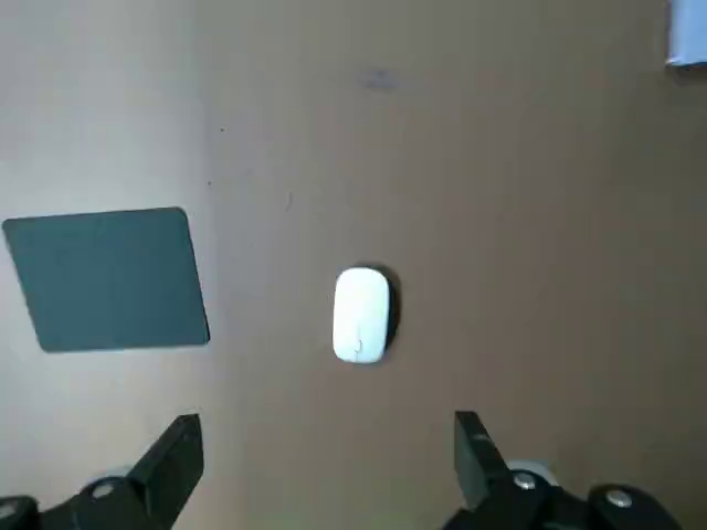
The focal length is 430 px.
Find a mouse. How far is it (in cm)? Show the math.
Pixel: (361, 315)
Edges: (334, 313), (388, 317)
Apparent size = sqrt((388 - 334)^2 + (317 - 313)^2) = 54 px
Real size: about 5.8 cm
Depth = focal length * real size / apparent size = 430 * 5.8 / 54 = 46.2 cm
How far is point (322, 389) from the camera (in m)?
0.510
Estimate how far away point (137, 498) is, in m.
0.100
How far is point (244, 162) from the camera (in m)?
0.432
